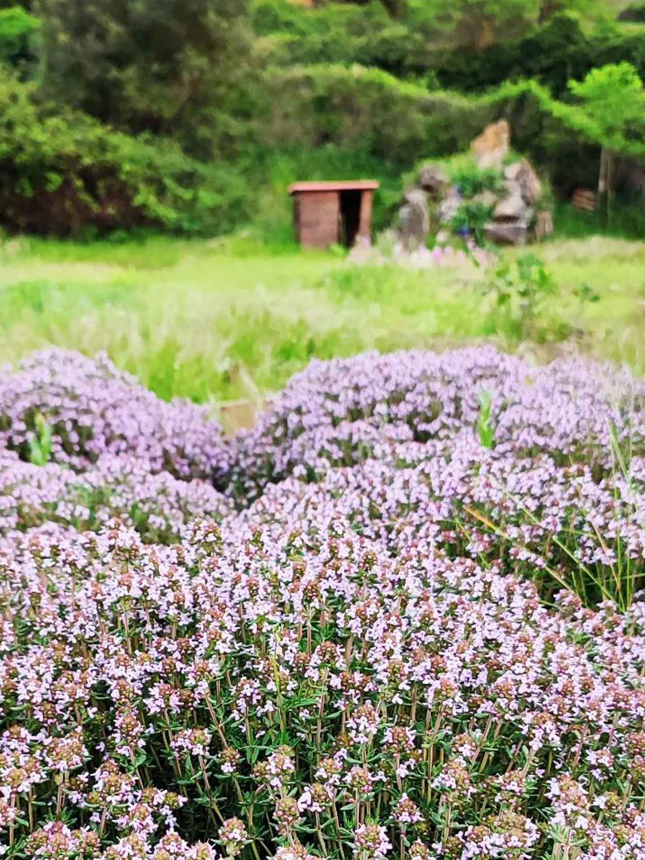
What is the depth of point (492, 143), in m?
5.883
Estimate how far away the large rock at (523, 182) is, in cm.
597.7
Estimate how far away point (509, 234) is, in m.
6.582
